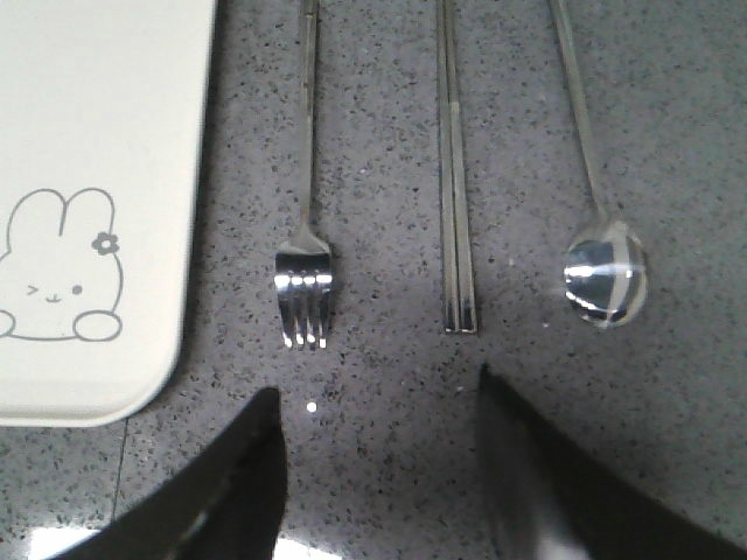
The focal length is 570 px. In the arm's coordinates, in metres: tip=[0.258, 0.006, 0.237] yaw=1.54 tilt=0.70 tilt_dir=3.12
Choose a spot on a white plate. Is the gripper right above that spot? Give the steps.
White plate: at (105, 76)
Where the gripper would land: (387, 449)
Offset right in the image ≈ -0.136 m
Offset up in the image ≈ 0.179 m
Image right, in the arm's axes = (cos(yaw), sin(yaw)) = (cos(1.54), sin(1.54)) = (0.031, 1.000)
Image up, in the arm's axes = (-sin(yaw), cos(yaw)) = (-1.000, 0.031)
Move = offset right × image right + offset up × image up = -0.136 × (0.031, 1.000) + 0.179 × (-1.000, 0.031) = (-0.183, -0.130) m
Goal = tip + move = (0.258, 0.006) + (-0.183, -0.130) = (0.075, -0.124) m
Distance to move = √((-0.183)² + (-0.130)²) = 0.224 m
Lined up (within 0.02 m)? 0.224 ≥ 0.02, so no
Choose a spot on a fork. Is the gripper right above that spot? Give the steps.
Fork: at (305, 256)
Where the gripper would land: (387, 449)
Offset right in the image ≈ -0.035 m
Offset up in the image ≈ 0.081 m
Image right, in the arm's axes = (cos(yaw), sin(yaw)) = (cos(1.54), sin(1.54)) = (0.031, 1.000)
Image up, in the arm's axes = (-sin(yaw), cos(yaw)) = (-1.000, 0.031)
Move = offset right × image right + offset up × image up = -0.035 × (0.031, 1.000) + 0.081 × (-1.000, 0.031) = (-0.082, -0.032) m
Goal = tip + move = (0.258, 0.006) + (-0.082, -0.032) = (0.176, -0.026) m
Distance to move = √((-0.082)² + (-0.032)²) = 0.088 m
Lined up (within 0.02 m)? 0.088 ≥ 0.02, so no
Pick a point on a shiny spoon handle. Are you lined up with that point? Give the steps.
Shiny spoon handle: at (572, 63)
Where the gripper would land: (387, 449)
Offset right in the image ≈ 0.097 m
Offset up in the image ≈ 0.184 m
Image right, in the arm's axes = (cos(yaw), sin(yaw)) = (cos(1.54), sin(1.54)) = (0.031, 1.000)
Image up, in the arm's axes = (-sin(yaw), cos(yaw)) = (-1.000, 0.031)
Move = offset right × image right + offset up × image up = 0.097 × (0.031, 1.000) + 0.184 × (-1.000, 0.031) = (-0.181, 0.103) m
Goal = tip + move = (0.258, 0.006) + (-0.181, 0.103) = (0.077, 0.109) m
Distance to move = √((-0.181)² + 0.103²) = 0.208 m
Lined up (within 0.02 m)? 0.208 ≥ 0.02, so no
